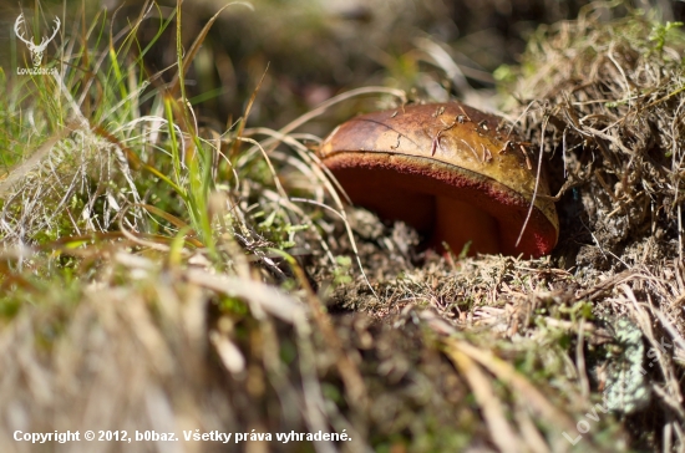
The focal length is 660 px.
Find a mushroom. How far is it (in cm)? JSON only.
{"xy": [445, 177], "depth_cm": 24.8}
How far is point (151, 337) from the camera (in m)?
0.177
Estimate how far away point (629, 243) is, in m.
0.273
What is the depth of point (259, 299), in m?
0.191
